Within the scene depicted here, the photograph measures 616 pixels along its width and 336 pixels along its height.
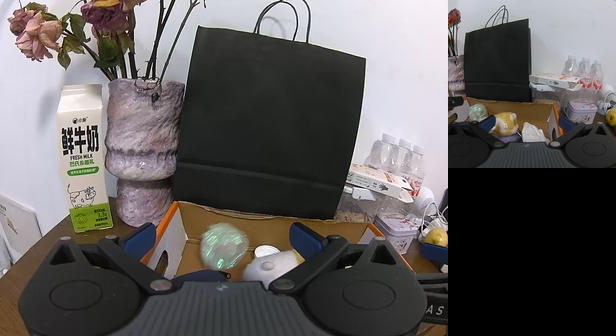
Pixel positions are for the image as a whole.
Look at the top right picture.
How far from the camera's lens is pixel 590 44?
0.333 meters

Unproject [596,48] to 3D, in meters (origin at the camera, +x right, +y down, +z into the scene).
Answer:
(0.283, -0.164, 0.333)

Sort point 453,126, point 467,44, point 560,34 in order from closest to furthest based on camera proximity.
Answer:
point 453,126
point 467,44
point 560,34

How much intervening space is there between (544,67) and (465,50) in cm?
31.6

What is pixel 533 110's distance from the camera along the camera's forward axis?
11.37 inches

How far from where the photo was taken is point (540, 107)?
0.934 feet

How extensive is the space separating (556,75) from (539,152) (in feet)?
0.964

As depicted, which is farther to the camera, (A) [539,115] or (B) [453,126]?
(A) [539,115]

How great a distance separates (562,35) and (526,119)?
0.347 metres

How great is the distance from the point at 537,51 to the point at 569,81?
0.189 m

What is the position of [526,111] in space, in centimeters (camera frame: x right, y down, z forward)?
(-1.6, 8.5, 29.2)

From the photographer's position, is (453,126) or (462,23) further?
(462,23)

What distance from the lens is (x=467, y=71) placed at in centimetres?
29.2

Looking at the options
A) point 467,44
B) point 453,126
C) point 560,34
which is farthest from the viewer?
point 560,34

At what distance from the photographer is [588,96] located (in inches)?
13.34

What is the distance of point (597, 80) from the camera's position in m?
0.322

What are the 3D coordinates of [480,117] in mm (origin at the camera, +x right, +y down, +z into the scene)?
(-164, 103, 261)

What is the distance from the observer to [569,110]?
29.4cm

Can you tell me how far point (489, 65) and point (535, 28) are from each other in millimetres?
227

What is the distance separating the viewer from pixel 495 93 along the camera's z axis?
0.980ft

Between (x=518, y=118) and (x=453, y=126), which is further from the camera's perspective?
(x=518, y=118)

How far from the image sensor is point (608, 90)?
310mm

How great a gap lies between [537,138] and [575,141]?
14.7 centimetres
